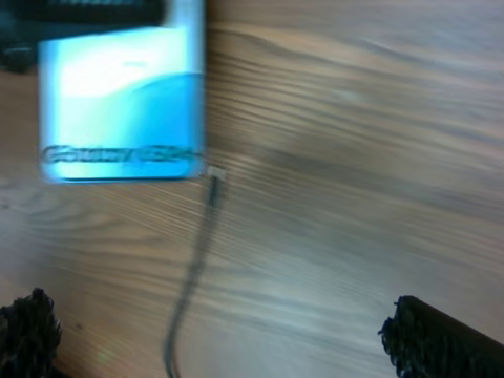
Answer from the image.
how far is the phone off the gripper centerline, left or right? Use mm.
Left by 56 mm.

How far ahead of your fingertips is the phone, counting only the way the gripper faces? Use mm.
103 mm.

Please tell me how far I should go up or down in the end effector's frame to center on the phone. Use mm.
Up by 37 mm.

